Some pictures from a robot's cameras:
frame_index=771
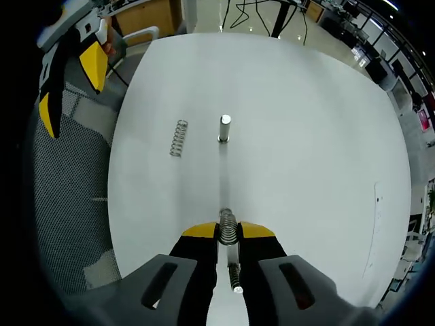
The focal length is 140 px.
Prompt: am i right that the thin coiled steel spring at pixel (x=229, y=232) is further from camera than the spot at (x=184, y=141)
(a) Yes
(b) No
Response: b

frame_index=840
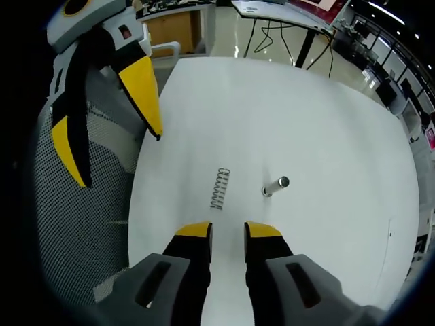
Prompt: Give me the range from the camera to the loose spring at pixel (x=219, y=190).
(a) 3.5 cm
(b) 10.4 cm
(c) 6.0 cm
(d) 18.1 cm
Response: d

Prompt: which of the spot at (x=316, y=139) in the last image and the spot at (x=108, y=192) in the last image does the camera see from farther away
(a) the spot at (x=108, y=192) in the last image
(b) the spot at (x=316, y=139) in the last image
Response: b

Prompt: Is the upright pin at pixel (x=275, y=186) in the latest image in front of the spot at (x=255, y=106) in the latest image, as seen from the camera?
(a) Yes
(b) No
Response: a

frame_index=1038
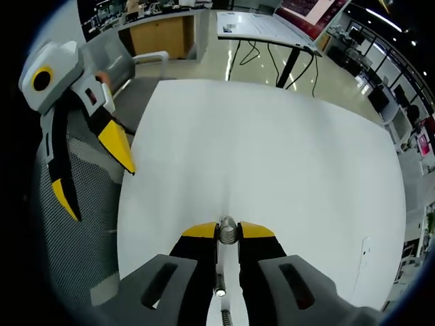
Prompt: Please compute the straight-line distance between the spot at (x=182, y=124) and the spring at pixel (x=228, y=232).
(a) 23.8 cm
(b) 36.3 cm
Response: a

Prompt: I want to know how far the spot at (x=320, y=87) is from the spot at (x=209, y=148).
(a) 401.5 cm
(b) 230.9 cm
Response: b

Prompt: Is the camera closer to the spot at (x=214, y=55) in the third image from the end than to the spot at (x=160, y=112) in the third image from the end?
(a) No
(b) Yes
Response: a

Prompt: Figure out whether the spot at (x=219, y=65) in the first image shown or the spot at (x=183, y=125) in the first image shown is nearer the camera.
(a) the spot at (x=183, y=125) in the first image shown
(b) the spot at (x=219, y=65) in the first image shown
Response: a

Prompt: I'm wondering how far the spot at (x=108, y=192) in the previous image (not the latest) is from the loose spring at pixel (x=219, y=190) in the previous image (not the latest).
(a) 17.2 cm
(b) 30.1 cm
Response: a

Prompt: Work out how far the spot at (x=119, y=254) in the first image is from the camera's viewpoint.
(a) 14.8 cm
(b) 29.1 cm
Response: a

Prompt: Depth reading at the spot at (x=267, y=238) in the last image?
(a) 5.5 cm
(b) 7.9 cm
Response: b

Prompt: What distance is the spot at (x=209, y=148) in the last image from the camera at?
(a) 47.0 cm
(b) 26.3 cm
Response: b

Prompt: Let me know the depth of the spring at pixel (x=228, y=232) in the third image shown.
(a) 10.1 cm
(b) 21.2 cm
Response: a

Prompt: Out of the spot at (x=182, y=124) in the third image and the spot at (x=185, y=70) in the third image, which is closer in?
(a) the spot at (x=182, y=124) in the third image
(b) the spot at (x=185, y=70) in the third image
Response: a

